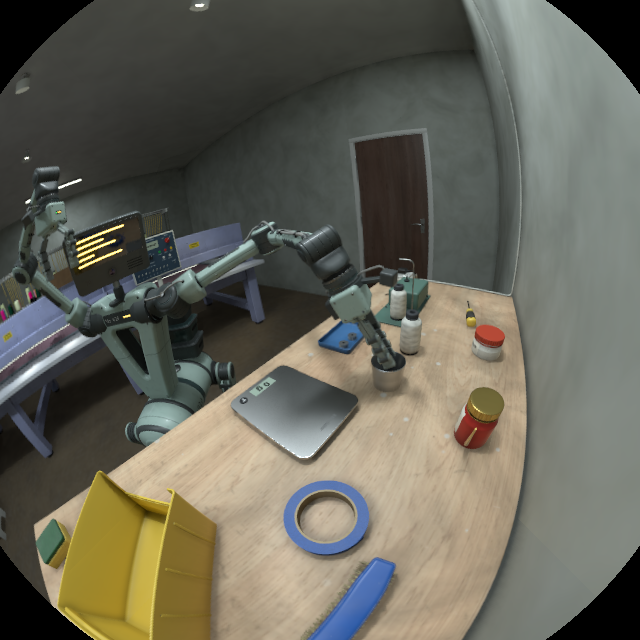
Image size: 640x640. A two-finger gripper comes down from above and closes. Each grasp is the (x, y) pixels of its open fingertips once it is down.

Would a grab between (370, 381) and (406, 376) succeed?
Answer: Yes

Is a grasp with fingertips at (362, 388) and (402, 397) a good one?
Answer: No

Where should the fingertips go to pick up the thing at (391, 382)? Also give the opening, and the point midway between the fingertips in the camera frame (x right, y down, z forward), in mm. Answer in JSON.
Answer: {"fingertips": [[365, 377], [403, 385]], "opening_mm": 80, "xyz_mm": [128, 122, 446]}

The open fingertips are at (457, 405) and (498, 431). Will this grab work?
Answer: Yes

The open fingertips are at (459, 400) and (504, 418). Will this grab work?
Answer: Yes

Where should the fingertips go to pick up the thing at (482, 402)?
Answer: [[458, 403], [502, 424]]

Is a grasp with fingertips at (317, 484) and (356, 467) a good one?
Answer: No

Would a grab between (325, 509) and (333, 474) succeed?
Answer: Yes

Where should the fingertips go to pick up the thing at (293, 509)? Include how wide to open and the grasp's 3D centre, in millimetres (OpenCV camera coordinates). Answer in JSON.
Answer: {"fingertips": [[280, 531], [309, 524]], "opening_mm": 42, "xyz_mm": [-34, 281, 230]}

